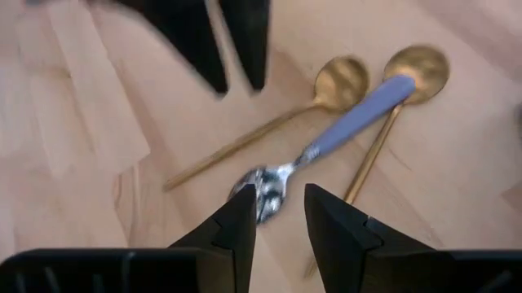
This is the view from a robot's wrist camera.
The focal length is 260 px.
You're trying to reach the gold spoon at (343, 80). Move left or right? That's right.
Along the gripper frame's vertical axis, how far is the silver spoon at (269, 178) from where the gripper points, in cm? Move 3.3 cm down.
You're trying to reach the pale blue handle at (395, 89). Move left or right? That's right.
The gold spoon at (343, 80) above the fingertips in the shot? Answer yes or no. Yes.
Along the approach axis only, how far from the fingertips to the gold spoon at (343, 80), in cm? The gold spoon at (343, 80): 11.0 cm.
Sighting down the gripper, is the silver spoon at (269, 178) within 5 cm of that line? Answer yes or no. Yes.
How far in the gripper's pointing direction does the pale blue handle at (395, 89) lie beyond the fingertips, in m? 0.097 m forward.
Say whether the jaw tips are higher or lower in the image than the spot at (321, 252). In the image, the jaw tips appear higher than the spot at (321, 252).
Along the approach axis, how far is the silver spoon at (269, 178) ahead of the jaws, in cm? Estimated 7.7 cm.
